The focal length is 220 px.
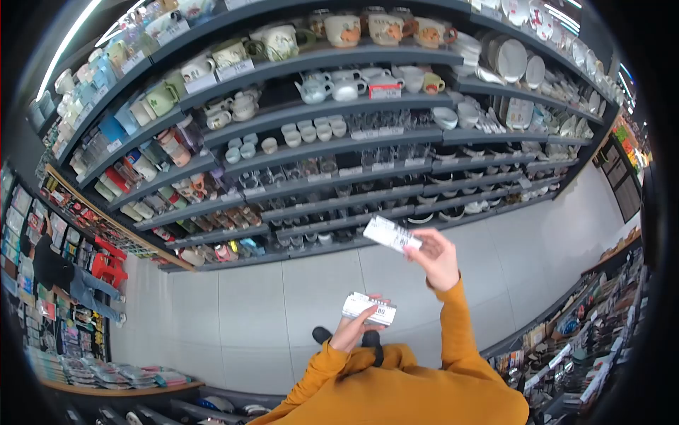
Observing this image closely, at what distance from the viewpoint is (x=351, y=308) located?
401 mm

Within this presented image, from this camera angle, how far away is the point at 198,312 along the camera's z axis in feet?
5.05

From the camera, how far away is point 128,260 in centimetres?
184.2

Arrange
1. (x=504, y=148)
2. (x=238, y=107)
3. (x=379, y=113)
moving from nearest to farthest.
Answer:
(x=238, y=107) < (x=379, y=113) < (x=504, y=148)

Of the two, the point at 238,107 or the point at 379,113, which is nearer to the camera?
the point at 238,107

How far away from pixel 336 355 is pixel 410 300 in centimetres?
134.8

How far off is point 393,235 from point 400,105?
68.0 centimetres

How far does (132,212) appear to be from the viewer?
90.5cm

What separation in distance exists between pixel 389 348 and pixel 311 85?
0.86 m

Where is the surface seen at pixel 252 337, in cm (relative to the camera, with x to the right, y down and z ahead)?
(-57.1, 91.7, 141.0)

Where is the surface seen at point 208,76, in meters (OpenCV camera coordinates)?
(-0.330, -0.390, 0.441)

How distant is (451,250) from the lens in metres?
0.32

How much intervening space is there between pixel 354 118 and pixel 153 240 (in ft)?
5.00

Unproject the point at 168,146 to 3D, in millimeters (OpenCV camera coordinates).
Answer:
(-606, -269, 631)

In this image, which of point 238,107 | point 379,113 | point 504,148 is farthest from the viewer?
point 504,148

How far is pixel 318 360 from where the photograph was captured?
1.202ft

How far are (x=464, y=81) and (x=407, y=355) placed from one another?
3.007 feet

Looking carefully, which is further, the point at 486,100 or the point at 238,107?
the point at 486,100

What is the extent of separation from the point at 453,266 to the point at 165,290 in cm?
238.4

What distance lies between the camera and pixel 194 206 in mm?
992

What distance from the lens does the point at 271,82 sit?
761 mm

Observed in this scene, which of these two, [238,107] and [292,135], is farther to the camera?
[292,135]

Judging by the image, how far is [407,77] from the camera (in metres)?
0.57
